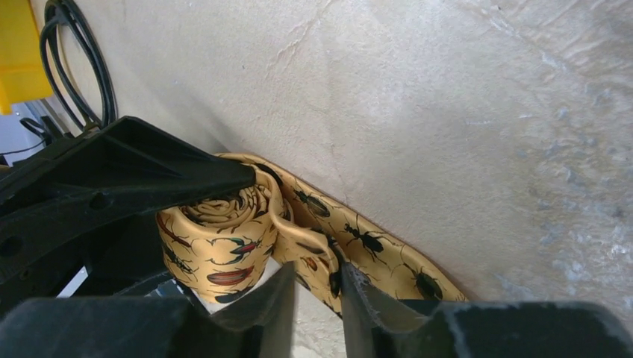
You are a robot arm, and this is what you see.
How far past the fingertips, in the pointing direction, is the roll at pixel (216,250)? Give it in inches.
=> 0.6 inches in the pointing direction.
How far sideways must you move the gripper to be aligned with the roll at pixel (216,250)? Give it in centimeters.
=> 5.0 centimeters to the left, more or less.
